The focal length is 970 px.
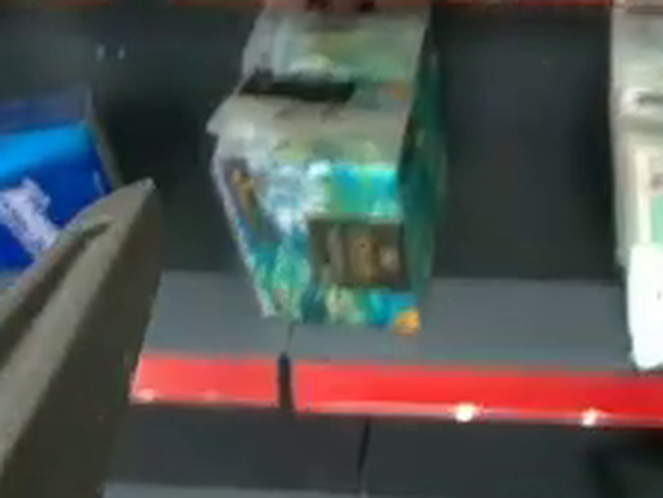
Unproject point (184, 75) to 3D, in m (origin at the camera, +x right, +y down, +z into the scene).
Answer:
(-0.134, -0.161, 0.928)

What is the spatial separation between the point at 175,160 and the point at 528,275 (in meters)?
0.381

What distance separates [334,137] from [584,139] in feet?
1.031

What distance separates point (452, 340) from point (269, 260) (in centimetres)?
16.5

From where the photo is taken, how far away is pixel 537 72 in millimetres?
868

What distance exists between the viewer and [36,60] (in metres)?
0.954

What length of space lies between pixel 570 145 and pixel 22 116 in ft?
1.578

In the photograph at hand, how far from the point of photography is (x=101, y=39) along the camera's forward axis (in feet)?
3.025

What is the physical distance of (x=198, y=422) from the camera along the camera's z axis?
4.090ft

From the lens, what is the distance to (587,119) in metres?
0.883

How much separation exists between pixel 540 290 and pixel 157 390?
34.3cm

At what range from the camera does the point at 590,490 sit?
110.2cm

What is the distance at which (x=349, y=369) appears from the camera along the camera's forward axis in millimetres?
809

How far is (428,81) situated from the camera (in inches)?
30.75

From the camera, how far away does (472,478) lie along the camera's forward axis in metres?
1.137

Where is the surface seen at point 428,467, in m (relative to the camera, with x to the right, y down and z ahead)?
(0.118, 0.263, 1.155)

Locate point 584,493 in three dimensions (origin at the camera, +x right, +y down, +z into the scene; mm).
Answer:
(297, 287, 1101)

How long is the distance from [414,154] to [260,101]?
121mm
